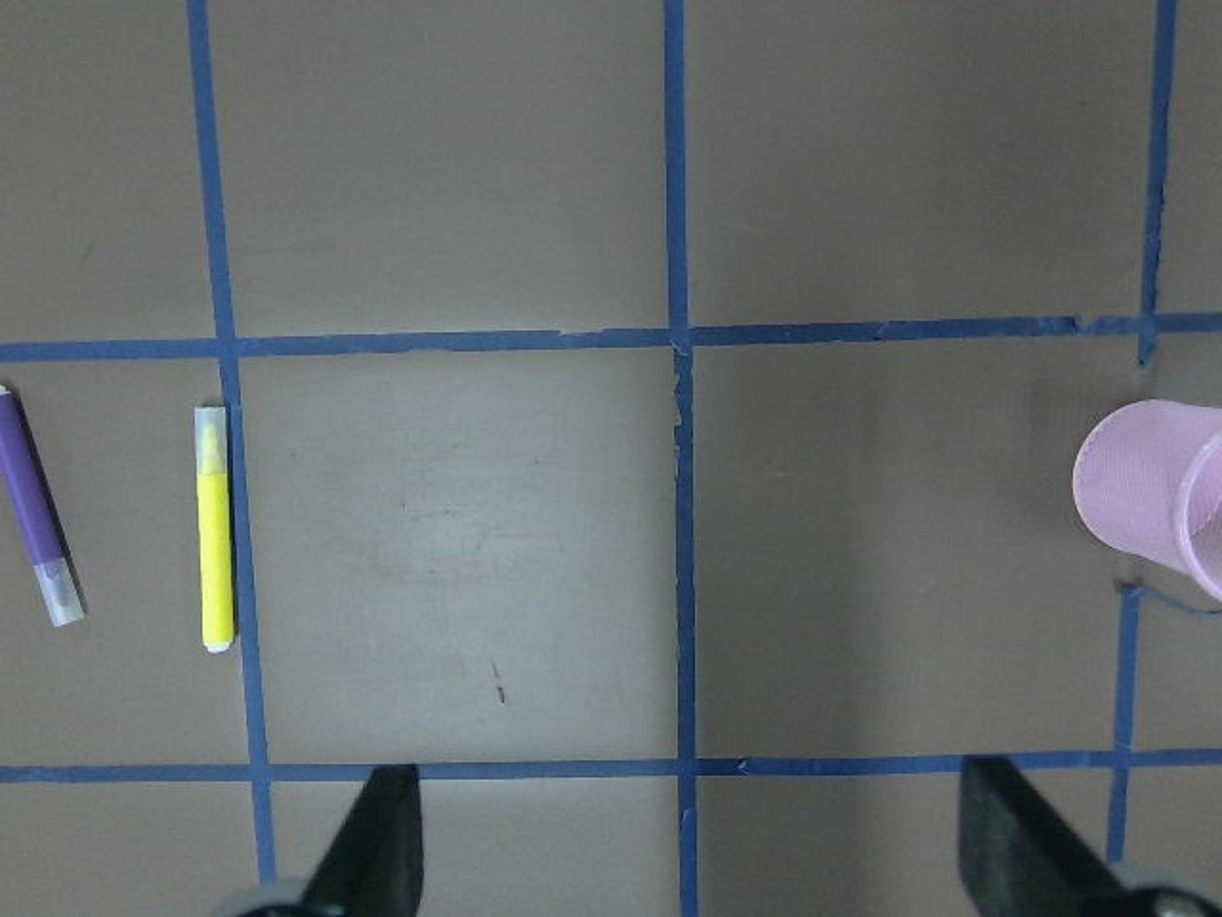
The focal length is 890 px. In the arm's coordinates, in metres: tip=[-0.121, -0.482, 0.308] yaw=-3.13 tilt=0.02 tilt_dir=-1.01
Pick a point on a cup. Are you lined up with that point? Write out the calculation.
Cup: pixel (1154, 497)
Spot straight below the gripper: (650, 512)
Error right in the picture ≈ 0.221 m
Error up in the picture ≈ 0.014 m
Picture right, in the arm's axes = (cos(yaw), sin(yaw)) = (cos(-3.13), sin(-3.13)) = (-1.000, -0.012)
Picture up, in the arm's axes = (-sin(yaw), cos(yaw)) = (0.012, -1.000)
Move = error right × picture right + error up × picture up = 0.221 × (-1.000, -0.012) + 0.014 × (0.012, -1.000) = (-0.221, -0.017) m
Target = tip + move = (-0.121, -0.482) + (-0.221, -0.017) = (-0.342, -0.499) m
Distance to move = √((-0.221)² + (-0.017)²) = 0.222 m
Lined up (within 0.02 m)? 0.222 ≥ 0.02, so no
